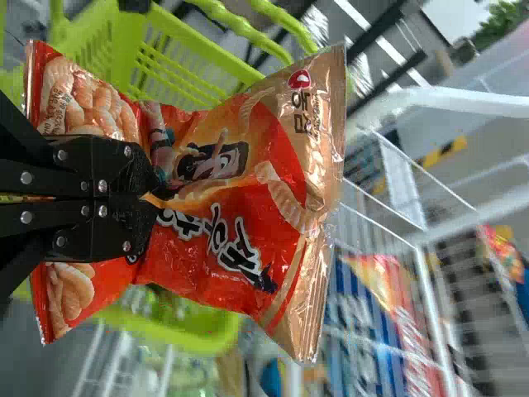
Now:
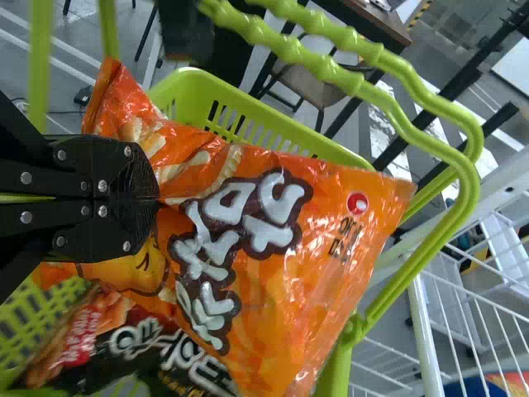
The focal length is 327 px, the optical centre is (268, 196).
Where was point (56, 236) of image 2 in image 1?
on the gripper
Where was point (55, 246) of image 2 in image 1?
on the gripper
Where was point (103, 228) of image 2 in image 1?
on the gripper
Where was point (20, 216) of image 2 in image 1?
on the gripper
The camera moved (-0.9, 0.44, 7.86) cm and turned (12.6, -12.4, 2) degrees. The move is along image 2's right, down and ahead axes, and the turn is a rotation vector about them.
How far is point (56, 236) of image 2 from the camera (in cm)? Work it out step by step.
Match in image 1: it moves with the camera, so can't triangulate
Estimated depth ~ 10.9 cm
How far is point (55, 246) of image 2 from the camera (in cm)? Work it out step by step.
Match in image 1: it moves with the camera, so can't triangulate
Estimated depth ~ 10.9 cm
